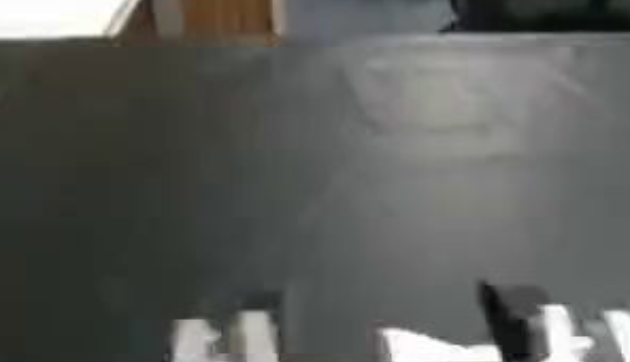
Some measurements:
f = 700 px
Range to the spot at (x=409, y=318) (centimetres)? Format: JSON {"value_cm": 27.9}
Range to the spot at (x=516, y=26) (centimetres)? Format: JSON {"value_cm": 152.7}
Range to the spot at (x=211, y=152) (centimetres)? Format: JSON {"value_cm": 38.6}
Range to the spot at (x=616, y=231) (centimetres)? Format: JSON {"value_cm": 31.6}
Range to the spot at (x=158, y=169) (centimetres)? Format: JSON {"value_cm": 37.3}
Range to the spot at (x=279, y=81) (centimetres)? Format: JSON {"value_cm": 45.4}
